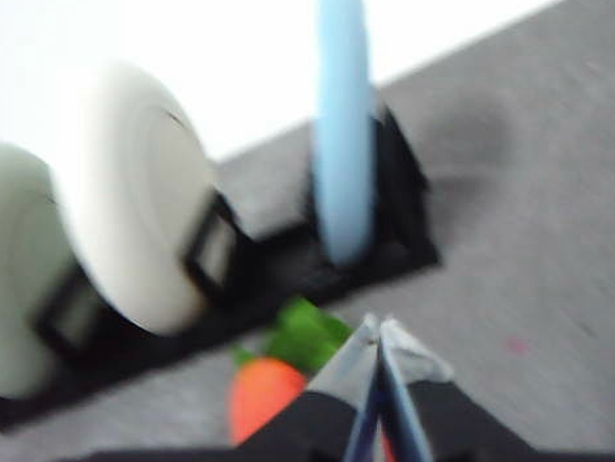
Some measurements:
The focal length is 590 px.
Looking at the image, is the carrot seen at x=266, y=393 situated on the gripper's left or right?
Left.

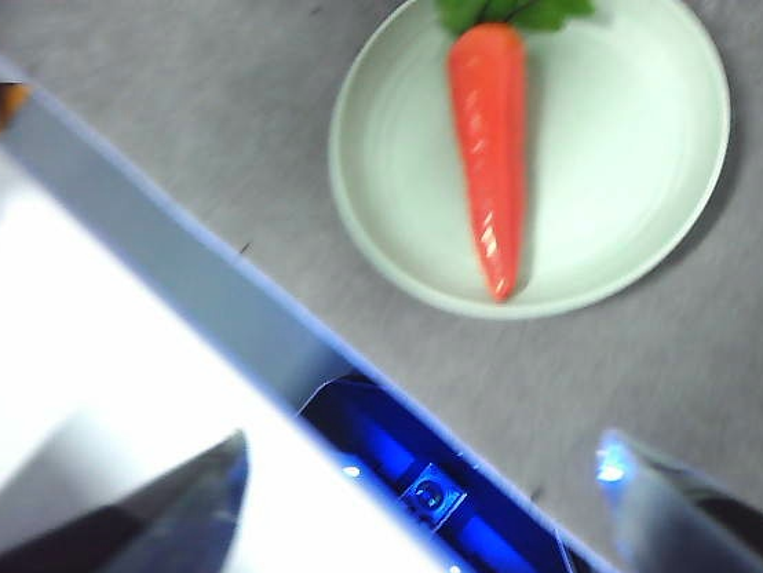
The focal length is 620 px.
Looking at the image, is the plate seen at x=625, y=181 situated on the gripper's left or right?
Right.

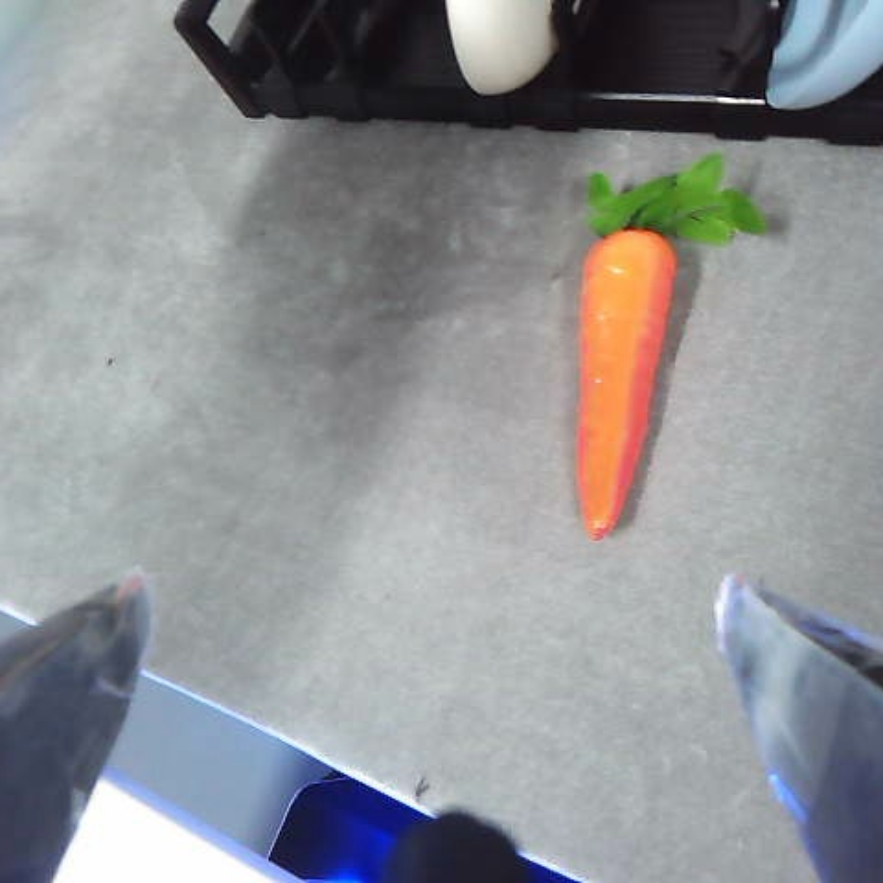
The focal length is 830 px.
Looking at the image, is the carrot seen at x=624, y=376 situated on the gripper's left or right?
Right.

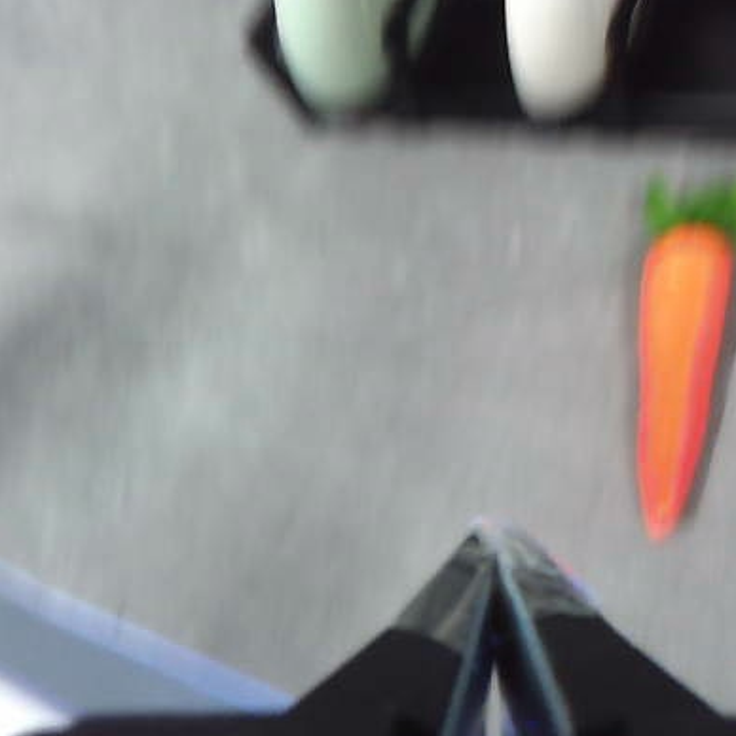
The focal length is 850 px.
Looking at the image, is the carrot seen at x=685, y=359 situated on the gripper's left or right?
Right.

